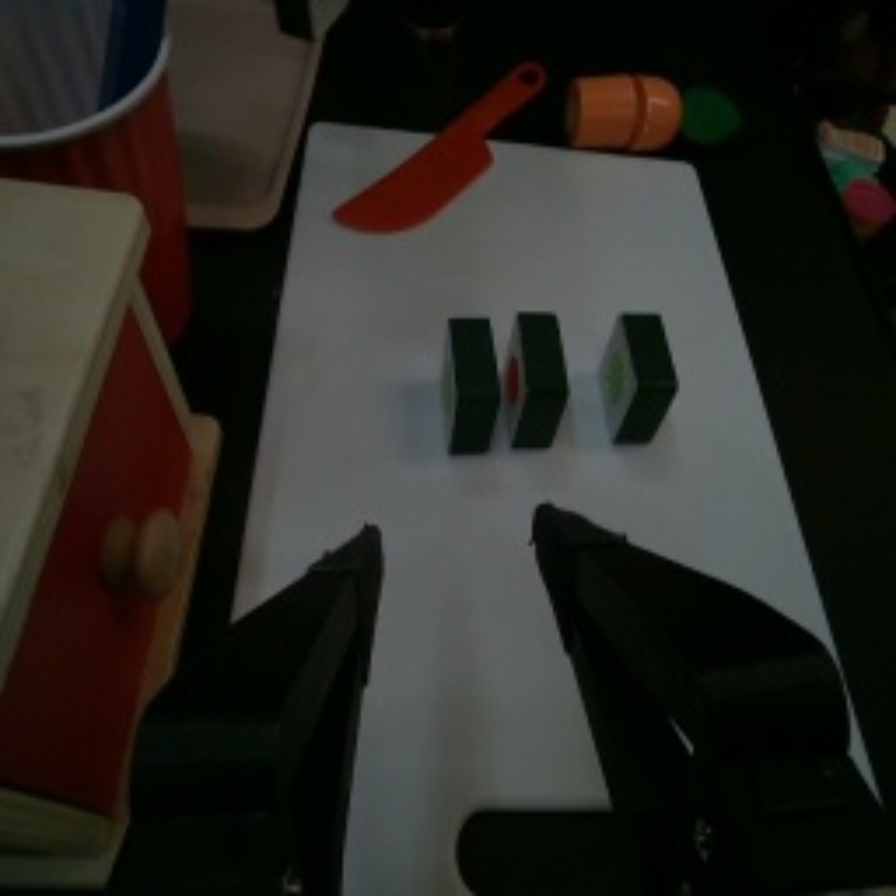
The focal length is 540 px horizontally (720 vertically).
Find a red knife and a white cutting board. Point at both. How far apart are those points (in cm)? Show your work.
Red knife: pixel (456, 155), depth: about 34.4 cm
White cutting board: pixel (470, 701), depth: about 21.6 cm
Gap in the image plane: about 21.7 cm
Depth gap = 34.4 - 21.6 = 12.8 cm
Straight-line distance = sqrt(gap in the image plane^2 + depth gap^2) = sqrt(21.7^2 + 12.8^2) = 25.2 cm
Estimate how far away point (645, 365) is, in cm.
24.0
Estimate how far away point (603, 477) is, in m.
0.262
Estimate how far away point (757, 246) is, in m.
0.345
